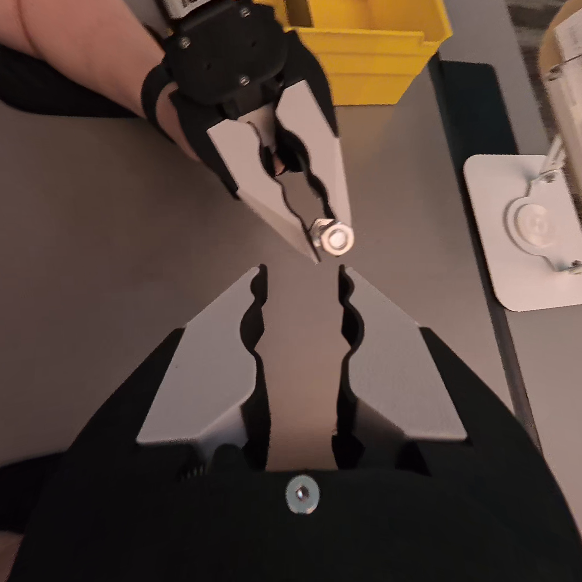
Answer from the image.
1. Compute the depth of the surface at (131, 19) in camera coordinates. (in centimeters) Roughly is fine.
Approximately 29cm.
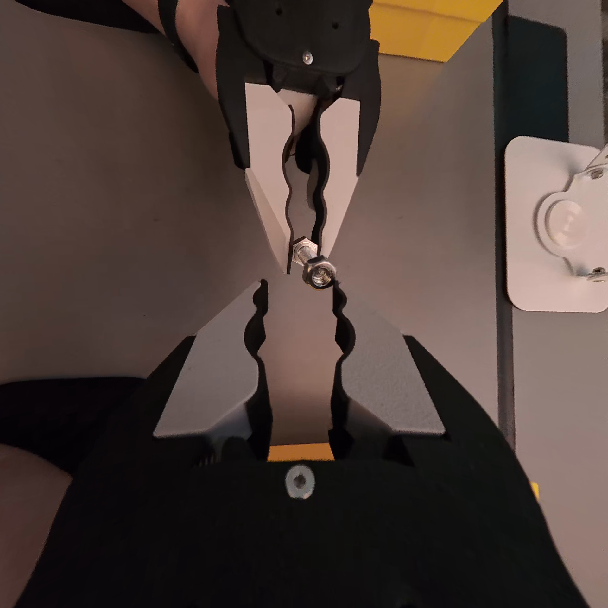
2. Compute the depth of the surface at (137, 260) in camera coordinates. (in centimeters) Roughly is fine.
Approximately 25cm.
